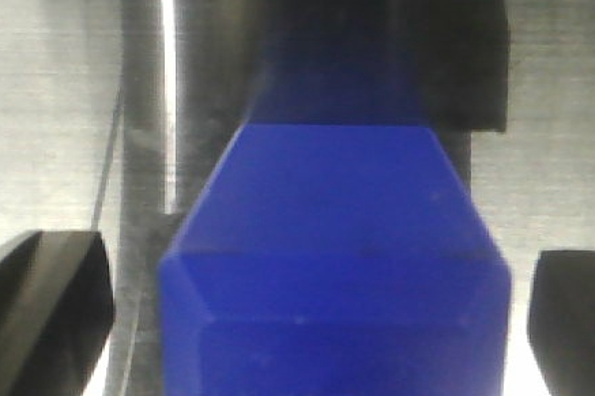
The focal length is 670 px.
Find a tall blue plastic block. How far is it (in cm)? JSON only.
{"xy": [336, 283], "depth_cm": 8.2}
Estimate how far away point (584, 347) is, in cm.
9.0
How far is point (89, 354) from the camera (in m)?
0.10
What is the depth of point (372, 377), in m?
0.08
